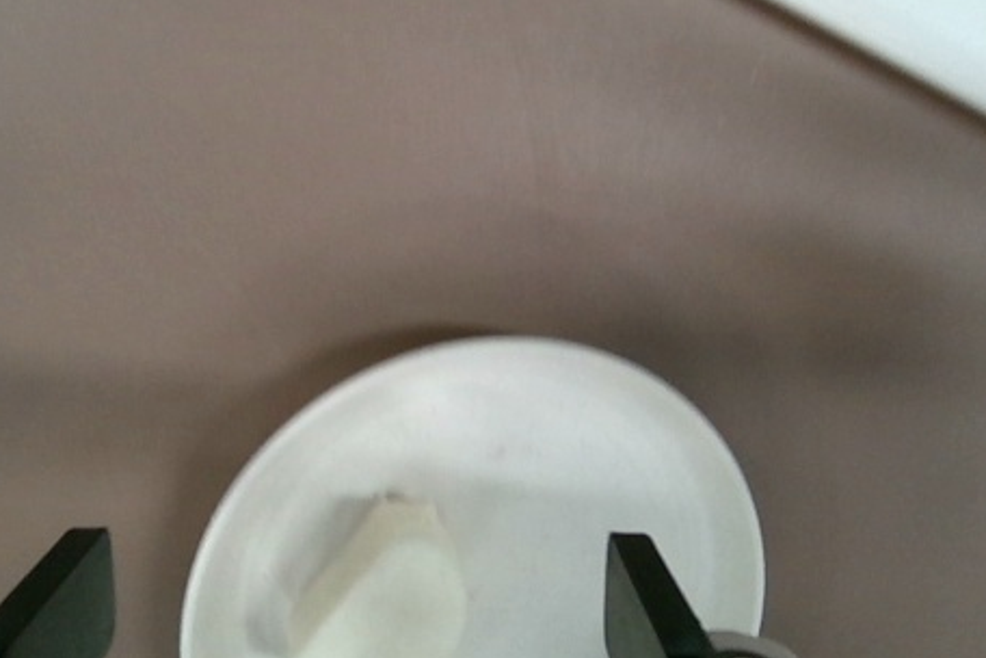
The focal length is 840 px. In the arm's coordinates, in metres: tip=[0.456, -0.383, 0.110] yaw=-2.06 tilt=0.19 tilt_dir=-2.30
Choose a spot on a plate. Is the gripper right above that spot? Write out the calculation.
Plate: at (545, 444)
Spot straight below the gripper: (319, 426)
Offset right in the picture ≈ 0.078 m
Offset up in the picture ≈ -0.017 m
Picture right, in the arm's axes = (cos(yaw), sin(yaw)) = (cos(-2.06), sin(-2.06)) = (-0.470, -0.883)
Picture up, in the arm's axes = (-sin(yaw), cos(yaw)) = (0.883, -0.470)
Move = offset right × picture right + offset up × picture up = 0.078 × (-0.470, -0.883) + (-0.017) × (0.883, -0.470) = (-0.052, -0.061) m
Goal = tip + move = (0.456, -0.383) + (-0.052, -0.061) = (0.404, -0.444) m
Length of the move = √((-0.052)² + (-0.061)²) = 0.080 m
Lined up (within 0.02 m)? 0.080 ≥ 0.02, so no
